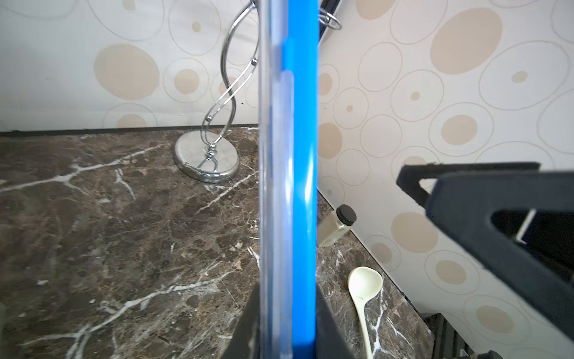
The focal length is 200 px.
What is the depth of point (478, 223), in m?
0.06
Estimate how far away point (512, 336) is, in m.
0.43
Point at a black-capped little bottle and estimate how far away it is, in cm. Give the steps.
Pixel: (337, 225)
Opposite edges: (325, 216), (341, 235)
Size in pixels = sqrt((341 - 325)^2 + (235 - 216)^2) = 25 px
Real size: about 5.1 cm
Distance from the camera = focal length * real size / size in pixels = 200 * 5.1 / 25 = 40.8 cm
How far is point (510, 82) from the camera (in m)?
0.36
